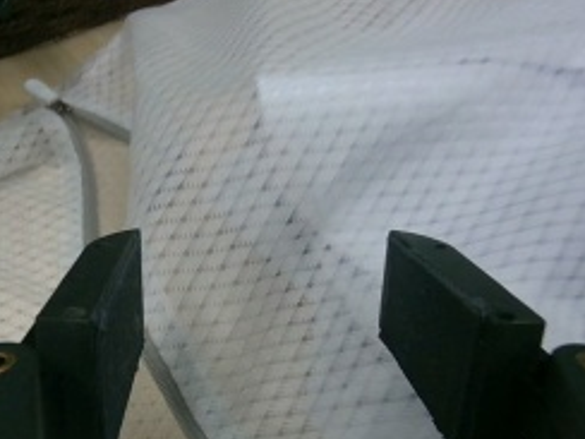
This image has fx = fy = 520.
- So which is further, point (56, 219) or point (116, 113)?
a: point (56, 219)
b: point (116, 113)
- b
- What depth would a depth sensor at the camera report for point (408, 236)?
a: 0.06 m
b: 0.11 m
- b
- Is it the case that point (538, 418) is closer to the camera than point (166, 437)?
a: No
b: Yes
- b
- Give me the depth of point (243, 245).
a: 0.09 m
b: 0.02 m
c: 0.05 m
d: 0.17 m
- d
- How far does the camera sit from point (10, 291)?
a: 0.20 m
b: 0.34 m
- a
